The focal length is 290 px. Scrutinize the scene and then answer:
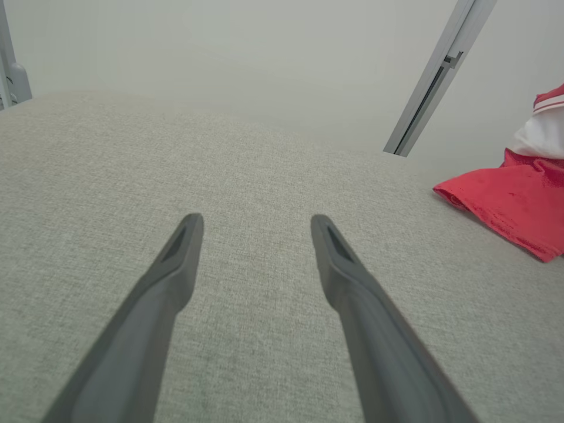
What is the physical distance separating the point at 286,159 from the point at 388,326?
27.0 centimetres

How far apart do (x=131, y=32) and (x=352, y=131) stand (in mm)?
565

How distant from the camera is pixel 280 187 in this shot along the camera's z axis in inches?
10.64

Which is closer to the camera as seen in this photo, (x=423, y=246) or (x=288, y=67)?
(x=423, y=246)

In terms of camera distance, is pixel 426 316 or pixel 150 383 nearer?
pixel 150 383

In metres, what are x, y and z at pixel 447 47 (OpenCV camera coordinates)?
(0.342, -0.338, 0.593)

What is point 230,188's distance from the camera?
25.1cm

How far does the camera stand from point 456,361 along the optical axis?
0.581 ft

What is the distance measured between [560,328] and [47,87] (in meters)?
1.05

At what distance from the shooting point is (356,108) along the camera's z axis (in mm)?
682

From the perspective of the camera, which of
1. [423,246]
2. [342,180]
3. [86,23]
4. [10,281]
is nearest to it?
[10,281]

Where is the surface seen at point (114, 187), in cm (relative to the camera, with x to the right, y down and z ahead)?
(-13.2, -1.9, 22.1)

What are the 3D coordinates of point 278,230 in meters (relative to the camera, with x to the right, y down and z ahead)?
(-0.003, 0.015, 0.224)

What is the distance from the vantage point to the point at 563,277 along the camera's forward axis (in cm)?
26.7

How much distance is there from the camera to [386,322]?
6.5 cm

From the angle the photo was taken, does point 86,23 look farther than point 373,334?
Yes

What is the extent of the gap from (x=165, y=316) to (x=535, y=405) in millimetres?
220

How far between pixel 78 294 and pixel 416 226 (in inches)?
10.44

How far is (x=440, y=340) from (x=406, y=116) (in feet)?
2.03

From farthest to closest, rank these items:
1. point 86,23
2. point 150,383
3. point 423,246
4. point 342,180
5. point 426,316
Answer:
point 86,23 → point 342,180 → point 423,246 → point 426,316 → point 150,383

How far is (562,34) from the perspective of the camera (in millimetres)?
553

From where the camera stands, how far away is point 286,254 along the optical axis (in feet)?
0.68

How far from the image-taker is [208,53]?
2.078ft
